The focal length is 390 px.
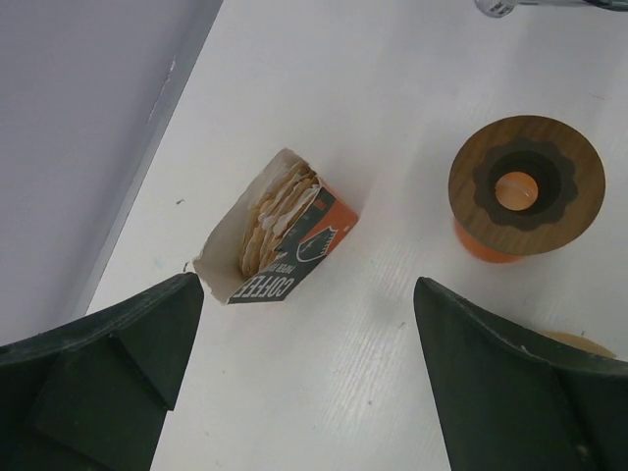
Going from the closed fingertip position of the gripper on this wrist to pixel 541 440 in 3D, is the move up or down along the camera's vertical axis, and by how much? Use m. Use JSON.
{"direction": "down", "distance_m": 0.018}

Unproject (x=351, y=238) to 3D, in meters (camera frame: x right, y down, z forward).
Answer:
(0.038, 0.000, 0.440)

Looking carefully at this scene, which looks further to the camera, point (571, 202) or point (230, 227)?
point (230, 227)

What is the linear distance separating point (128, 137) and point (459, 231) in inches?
17.83

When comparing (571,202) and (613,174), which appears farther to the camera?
(613,174)

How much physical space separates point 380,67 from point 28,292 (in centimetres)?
52.4

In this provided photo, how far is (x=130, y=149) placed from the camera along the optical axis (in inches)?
21.28

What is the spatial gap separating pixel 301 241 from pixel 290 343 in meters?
0.144

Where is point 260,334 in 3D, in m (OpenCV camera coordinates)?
(-0.068, 0.113, 0.456)

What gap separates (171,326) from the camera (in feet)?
0.393

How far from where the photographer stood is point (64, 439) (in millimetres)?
72

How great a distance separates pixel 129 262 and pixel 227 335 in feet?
0.590

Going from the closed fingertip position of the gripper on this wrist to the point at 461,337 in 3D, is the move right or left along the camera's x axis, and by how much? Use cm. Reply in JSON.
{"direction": "right", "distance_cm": 4.1}

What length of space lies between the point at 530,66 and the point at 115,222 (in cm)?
55.9

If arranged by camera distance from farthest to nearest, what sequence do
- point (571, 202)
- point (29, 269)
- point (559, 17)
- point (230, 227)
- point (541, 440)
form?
point (29, 269)
point (559, 17)
point (230, 227)
point (571, 202)
point (541, 440)

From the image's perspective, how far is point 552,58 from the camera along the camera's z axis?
1.329 feet

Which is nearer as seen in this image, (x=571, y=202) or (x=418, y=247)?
(x=571, y=202)

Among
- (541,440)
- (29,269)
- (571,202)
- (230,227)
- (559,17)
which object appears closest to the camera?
(541,440)

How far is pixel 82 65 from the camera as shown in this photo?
17.09 inches

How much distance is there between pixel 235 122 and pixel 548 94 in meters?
0.368

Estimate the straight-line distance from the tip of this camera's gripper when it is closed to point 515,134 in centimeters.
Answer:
20.9

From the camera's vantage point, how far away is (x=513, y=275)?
388 mm

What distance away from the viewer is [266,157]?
0.486 metres

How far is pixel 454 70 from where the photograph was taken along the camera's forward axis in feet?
1.422

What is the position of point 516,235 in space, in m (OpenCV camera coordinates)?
(0.137, -0.002, 0.263)

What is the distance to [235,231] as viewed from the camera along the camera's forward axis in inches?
14.25

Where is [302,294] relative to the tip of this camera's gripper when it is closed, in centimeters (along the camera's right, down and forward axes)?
(-1.3, 4.8, 29.8)
